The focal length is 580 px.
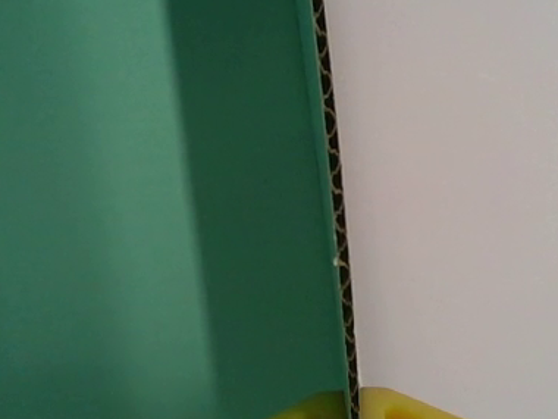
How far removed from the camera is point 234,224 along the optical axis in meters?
0.083

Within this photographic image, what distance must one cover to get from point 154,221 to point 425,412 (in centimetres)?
4.6

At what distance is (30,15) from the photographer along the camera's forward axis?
0.077 m

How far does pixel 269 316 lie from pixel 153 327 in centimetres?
1.7

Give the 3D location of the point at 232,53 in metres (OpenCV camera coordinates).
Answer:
(-0.006, -0.021, 0.079)

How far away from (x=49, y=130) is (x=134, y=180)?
0.013 m

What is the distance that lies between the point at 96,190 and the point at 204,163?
1.5 cm

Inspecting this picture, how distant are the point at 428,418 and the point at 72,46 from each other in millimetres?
70

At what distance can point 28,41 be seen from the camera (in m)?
0.078

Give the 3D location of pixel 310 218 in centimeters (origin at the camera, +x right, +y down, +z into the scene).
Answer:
(0.5, 0.1, 8.2)

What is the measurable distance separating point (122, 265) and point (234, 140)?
0.023 metres

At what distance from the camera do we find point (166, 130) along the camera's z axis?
0.264 feet

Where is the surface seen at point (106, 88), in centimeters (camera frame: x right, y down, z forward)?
(-2.3, -1.6, 7.9)

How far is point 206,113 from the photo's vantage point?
80 millimetres

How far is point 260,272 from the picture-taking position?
84 mm

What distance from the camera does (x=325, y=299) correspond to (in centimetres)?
8.5

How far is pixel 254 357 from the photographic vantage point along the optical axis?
0.086 metres

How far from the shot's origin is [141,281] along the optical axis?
84 mm
